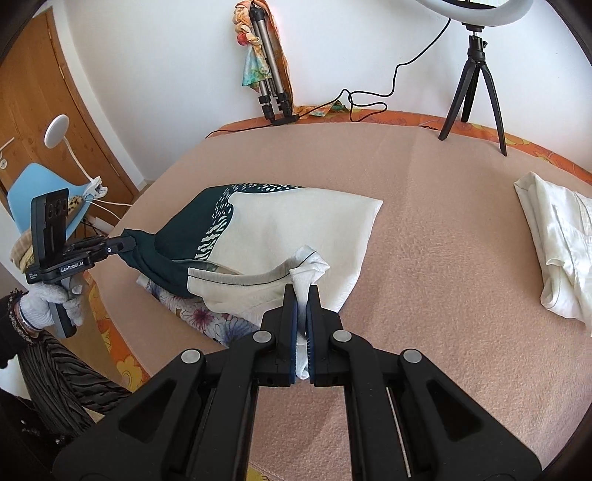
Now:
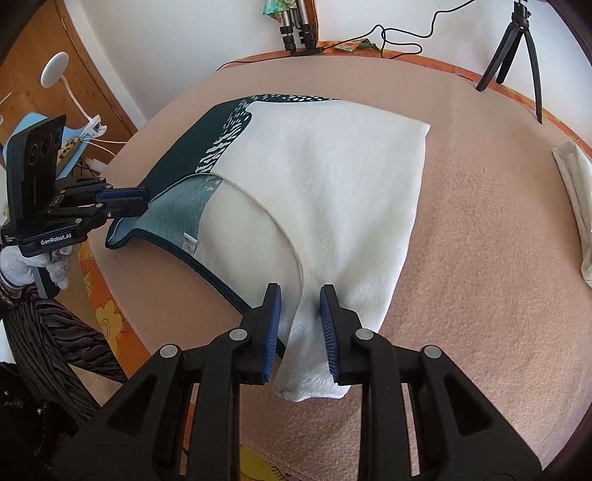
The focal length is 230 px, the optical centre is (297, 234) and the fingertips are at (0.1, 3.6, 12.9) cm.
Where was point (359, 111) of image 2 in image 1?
[319, 199]
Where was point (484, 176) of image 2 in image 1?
[432, 239]
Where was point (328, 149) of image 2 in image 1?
[294, 237]
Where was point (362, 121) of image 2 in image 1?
[322, 207]
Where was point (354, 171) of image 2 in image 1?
[313, 255]
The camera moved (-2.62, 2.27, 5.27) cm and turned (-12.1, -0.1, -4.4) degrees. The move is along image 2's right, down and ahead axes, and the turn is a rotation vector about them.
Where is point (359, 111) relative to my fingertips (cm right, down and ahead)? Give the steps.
Same point in image 1: (319, 199)
Lens distortion: too large to triangulate
Depth by eye ≈ 18.6 cm
Right of the camera ≈ 5.7 cm
Down from the camera ≈ -11.3 cm
Offset = (right, down, depth) − fingertips = (5.7, -11.3, 18.6) − (0.1, 3.6, 12.9) = (5.6, -14.9, 5.7) cm
Between the fingers? no
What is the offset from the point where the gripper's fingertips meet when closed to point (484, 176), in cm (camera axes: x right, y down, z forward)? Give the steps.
Same point in image 1: (432, 239)
Lens distortion: too large to triangulate
Depth by eye ≈ 14.3 cm
Right of the camera ≈ 15.9 cm
Down from the camera ≈ -4.9 cm
Offset = (right, down, depth) − fingertips = (15.9, -4.9, 14.3) − (0.1, 3.6, 12.9) = (15.8, -8.5, 1.4) cm
Between the fingers? no
